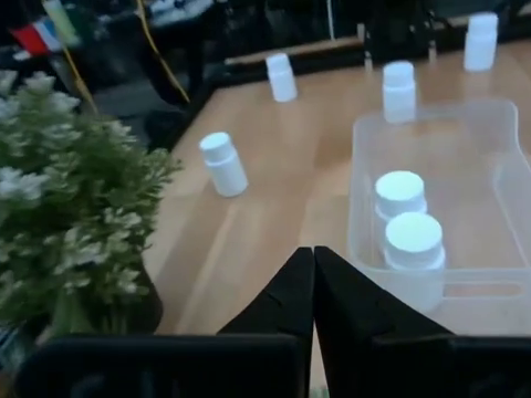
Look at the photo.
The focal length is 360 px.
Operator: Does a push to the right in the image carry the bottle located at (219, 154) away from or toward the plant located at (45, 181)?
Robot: away from
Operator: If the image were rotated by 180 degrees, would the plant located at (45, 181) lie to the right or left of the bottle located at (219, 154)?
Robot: right
